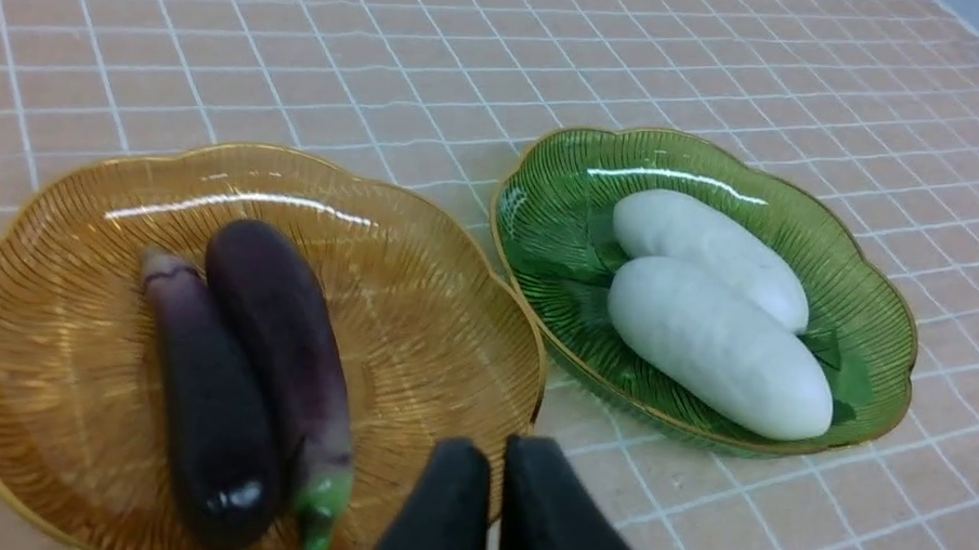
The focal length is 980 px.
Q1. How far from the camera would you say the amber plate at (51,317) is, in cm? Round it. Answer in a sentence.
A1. The camera sees the amber plate at (51,317) at a depth of 43 centimetres.

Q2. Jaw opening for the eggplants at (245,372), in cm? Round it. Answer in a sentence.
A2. For the eggplants at (245,372), the width is 4 centimetres.

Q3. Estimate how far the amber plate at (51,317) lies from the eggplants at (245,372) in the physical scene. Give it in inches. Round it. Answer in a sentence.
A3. Taking depth into account, the eggplants at (245,372) and the amber plate at (51,317) are 4 inches apart.

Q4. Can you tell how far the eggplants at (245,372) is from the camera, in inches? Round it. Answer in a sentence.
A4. The distance between the lens and the eggplants at (245,372) is 16 inches.

